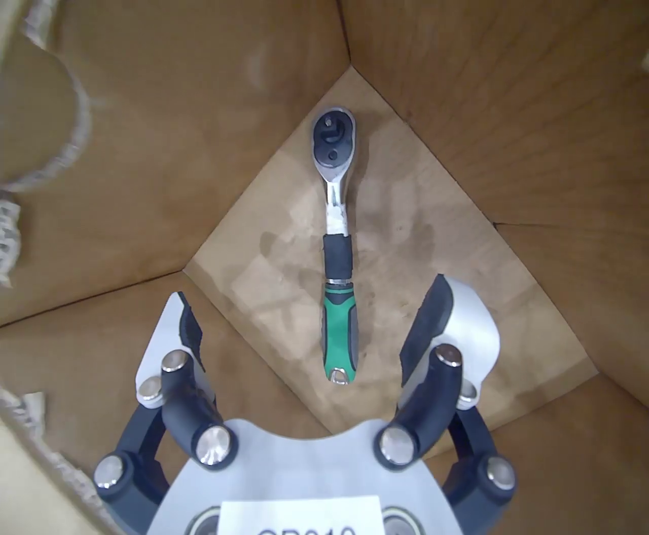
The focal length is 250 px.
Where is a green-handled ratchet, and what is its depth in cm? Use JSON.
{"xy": [334, 128], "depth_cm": 16.3}
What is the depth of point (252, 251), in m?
0.223
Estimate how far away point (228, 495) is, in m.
0.057
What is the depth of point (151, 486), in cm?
6.6
